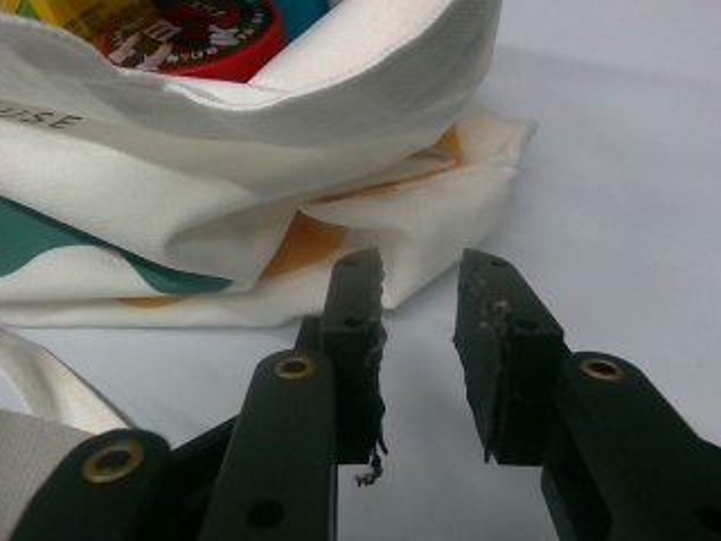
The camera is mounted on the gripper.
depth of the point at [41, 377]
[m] 0.165m or so.
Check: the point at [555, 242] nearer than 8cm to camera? nope
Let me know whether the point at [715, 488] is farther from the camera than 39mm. yep
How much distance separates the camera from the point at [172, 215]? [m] The point at [172, 215] sits about 0.122m away.
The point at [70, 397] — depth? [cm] 16.3cm from the camera.
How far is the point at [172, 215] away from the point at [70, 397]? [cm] Close to 8.5cm.
